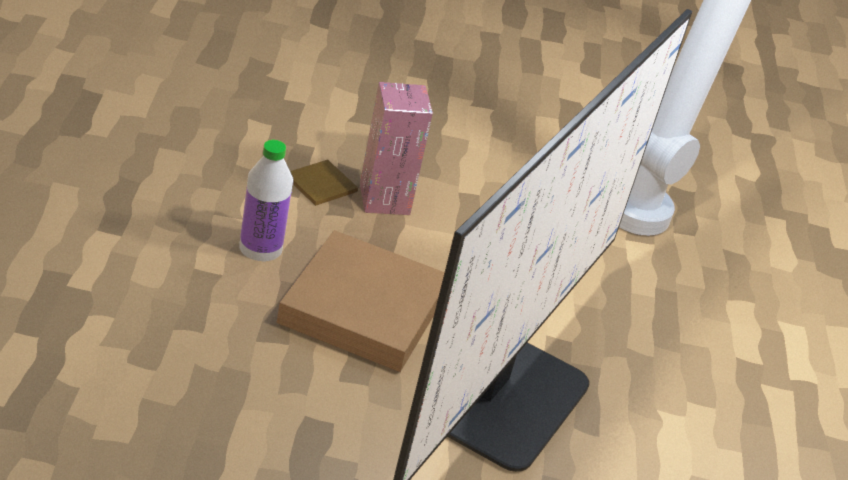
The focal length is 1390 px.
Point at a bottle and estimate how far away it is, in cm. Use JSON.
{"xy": [266, 205], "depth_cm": 188.1}
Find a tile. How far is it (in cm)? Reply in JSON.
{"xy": [322, 182], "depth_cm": 209.6}
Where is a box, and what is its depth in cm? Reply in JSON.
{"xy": [395, 148], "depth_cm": 200.2}
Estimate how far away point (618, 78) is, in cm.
159.0
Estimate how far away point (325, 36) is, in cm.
244.3
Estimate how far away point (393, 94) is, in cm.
199.0
